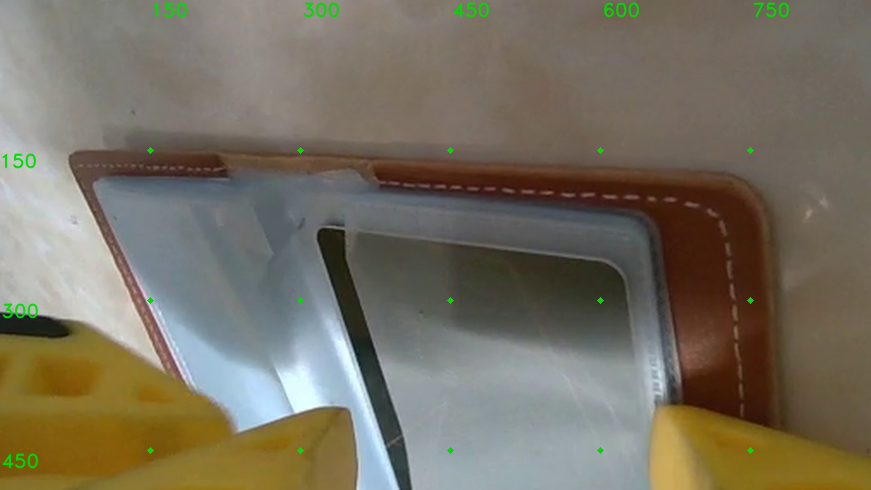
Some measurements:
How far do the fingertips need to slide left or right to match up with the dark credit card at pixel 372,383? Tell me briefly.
From here, 2.5 cm left.

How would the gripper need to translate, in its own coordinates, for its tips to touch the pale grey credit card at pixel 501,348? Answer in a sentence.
Move the gripper 0.0 cm left, 0.3 cm up and 1.6 cm forward.

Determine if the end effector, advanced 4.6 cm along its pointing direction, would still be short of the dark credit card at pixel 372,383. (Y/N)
N

